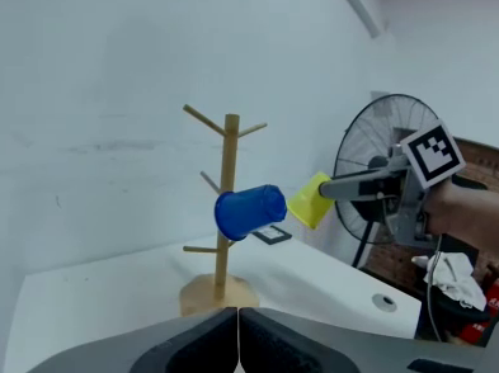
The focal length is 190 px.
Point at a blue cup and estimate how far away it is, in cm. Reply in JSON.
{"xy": [249, 209], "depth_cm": 23.0}
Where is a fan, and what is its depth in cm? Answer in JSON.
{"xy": [390, 117], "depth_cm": 71.3}
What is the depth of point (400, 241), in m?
0.22
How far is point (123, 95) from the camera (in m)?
0.36
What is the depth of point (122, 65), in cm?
33.4
